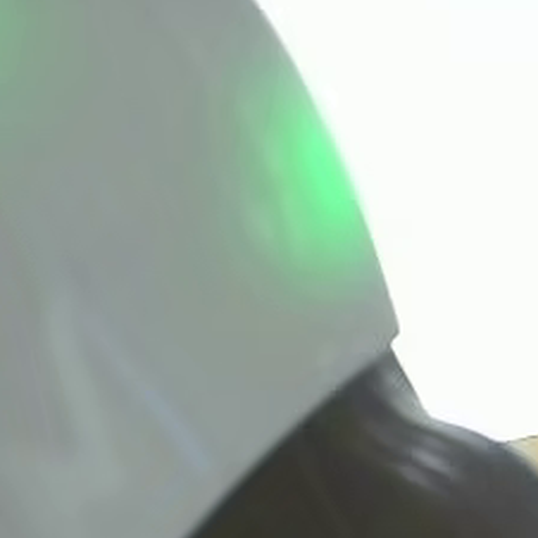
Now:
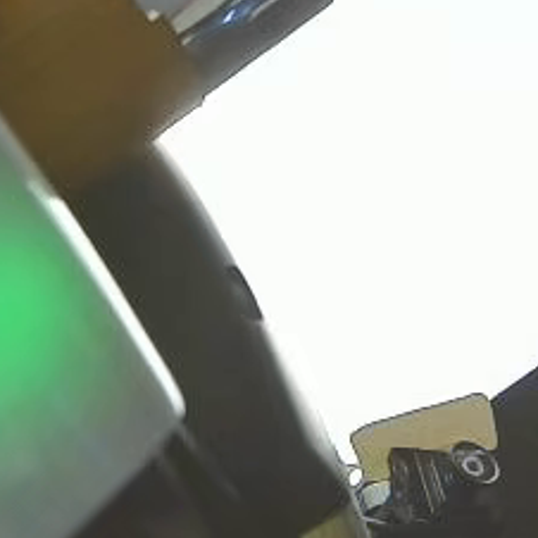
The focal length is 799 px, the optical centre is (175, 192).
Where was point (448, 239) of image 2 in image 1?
out of view
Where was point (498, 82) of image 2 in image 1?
out of view
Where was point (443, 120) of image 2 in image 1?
out of view
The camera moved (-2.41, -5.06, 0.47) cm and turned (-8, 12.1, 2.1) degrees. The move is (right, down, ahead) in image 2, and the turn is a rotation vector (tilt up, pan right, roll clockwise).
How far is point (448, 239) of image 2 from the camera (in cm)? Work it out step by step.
Same point in image 1: out of view, so can't triangulate
Depth ≈ 52.5 cm
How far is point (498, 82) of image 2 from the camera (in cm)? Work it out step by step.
Same point in image 1: out of view, so can't triangulate
Depth ≈ 46.1 cm
